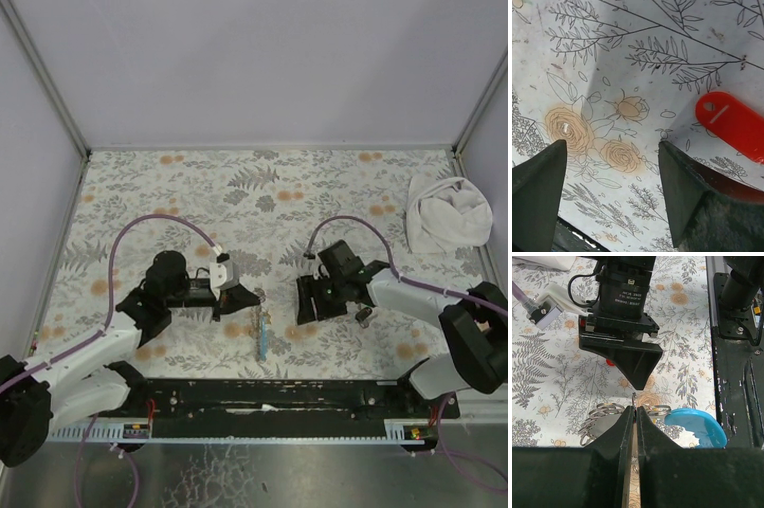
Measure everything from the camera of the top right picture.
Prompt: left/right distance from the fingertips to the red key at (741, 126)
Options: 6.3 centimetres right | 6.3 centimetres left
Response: 6.3 centimetres right

